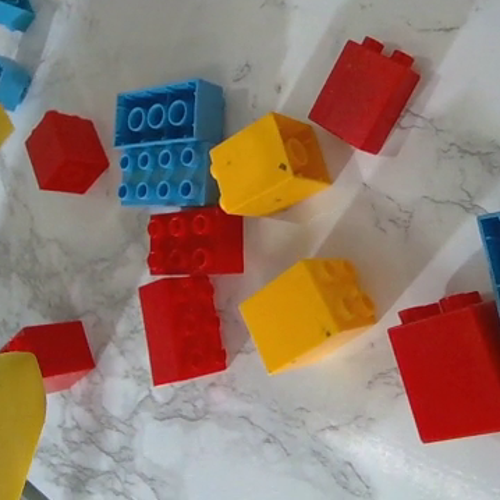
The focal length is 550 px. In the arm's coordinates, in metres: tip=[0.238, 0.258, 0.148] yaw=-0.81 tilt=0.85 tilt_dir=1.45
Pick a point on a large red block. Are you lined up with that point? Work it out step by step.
Large red block: pixel (454, 364)
Going straight down, the gripper lands at: (471, 336)
Gap right in the picture ≈ -0.007 m
Gap up in the picture ≈ -0.009 m
Picture right, in the arm's axes = (cos(yaw), sin(yaw)) = (cos(-0.81), sin(-0.81)) = (0.689, -0.724)
Picture up, in the arm's axes = (-sin(yaw), cos(yaw)) = (0.724, 0.689)
Move = gap right × picture right + gap up × picture up = -0.007 × (0.689, -0.724) + (-0.009) × (0.724, 0.689) = (-0.011, -0.001) m
Goal = tip + move = (0.238, 0.258) + (-0.011, -0.001) = (0.227, 0.257) m
Distance to move = √((-0.011)² + (-0.001)²) = 0.011 m
Lined up (within 0.02 m)? 0.011 < 0.02, so yes
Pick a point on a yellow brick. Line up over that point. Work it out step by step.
Yellow brick: pixel (308, 312)
Going straight down, the gripper lands at: (471, 336)
Gap right in the picture ≈ -0.062 m
Gap up in the picture ≈ 0.006 m
Picture right, in the arm's axes = (cos(yaw), sin(yaw)) = (cos(-0.81), sin(-0.81)) = (0.689, -0.724)
Picture up, in the arm's axes = (-sin(yaw), cos(yaw)) = (0.724, 0.689)
Move = gap right × picture right + gap up × picture up = -0.062 × (0.689, -0.724) + 0.006 × (0.724, 0.689) = (-0.038, 0.049) m
Goal = tip + move = (0.238, 0.258) + (-0.038, 0.049) = (0.200, 0.307) m
Distance to move = √((-0.038)² + 0.049²) = 0.062 m
Lined up to begin with (within 0.02 m)? 0.062 ≥ 0.02, so no
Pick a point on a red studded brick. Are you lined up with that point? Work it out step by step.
Red studded brick: pixel (181, 327)
Going straight down, the gripper lands at: (471, 336)
Gap right in the picture ≈ -0.134 m
Gap up in the picture ≈ -0.005 m
Picture right, in the arm's axes = (cos(yaw), sin(yaw)) = (cos(-0.81), sin(-0.81)) = (0.689, -0.724)
Picture up, in the arm's axes = (-sin(yaw), cos(yaw)) = (0.724, 0.689)
Move = gap right × picture right + gap up × picture up = -0.134 × (0.689, -0.724) + (-0.005) × (0.724, 0.689) = (-0.096, 0.094) m
Goal = tip + move = (0.238, 0.258) + (-0.096, 0.094) = (0.142, 0.352) m
Distance to move = √((-0.096)² + 0.094²) = 0.134 m
Lined up (within 0.02 m)? 0.134 ≥ 0.02, so no
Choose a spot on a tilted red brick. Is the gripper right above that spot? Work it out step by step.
Tilted red brick: pixel (364, 94)
Going straight down, the gripper lands at: (471, 336)
Gap right in the picture ≈ -0.043 m
Gap up in the picture ≈ 0.093 m
Picture right, in the arm's axes = (cos(yaw), sin(yaw)) = (cos(-0.81), sin(-0.81)) = (0.689, -0.724)
Picture up, in the arm's axes = (-sin(yaw), cos(yaw)) = (0.724, 0.689)
Move = gap right × picture right + gap up × picture up = -0.043 × (0.689, -0.724) + 0.093 × (0.724, 0.689) = (0.038, 0.095) m
Goal = tip + move = (0.238, 0.258) + (0.038, 0.095) = (0.276, 0.353) m
Distance to move = √(0.038² + 0.095²) = 0.102 m
Lined up (within 0.02 m)? 0.102 ≥ 0.02, so no
